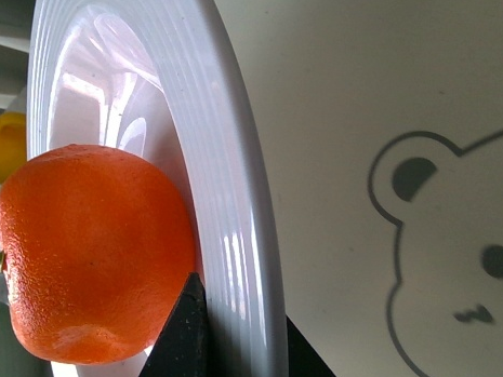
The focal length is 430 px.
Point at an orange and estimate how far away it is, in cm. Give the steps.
Position in the image: (96, 238)
Edge pixels: (85, 145), (111, 361)
Span in pixels = √((111 - 85)² + (361 - 145)²) = 218 px
True span ≈ 6.5 cm
Distance = focal length × true span / span in pixels = 430 × 6.5 / 218 = 12.8 cm
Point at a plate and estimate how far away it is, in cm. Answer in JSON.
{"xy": [135, 70], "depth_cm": 15.3}
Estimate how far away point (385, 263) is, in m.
0.162
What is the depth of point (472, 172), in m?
0.143
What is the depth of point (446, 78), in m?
0.153
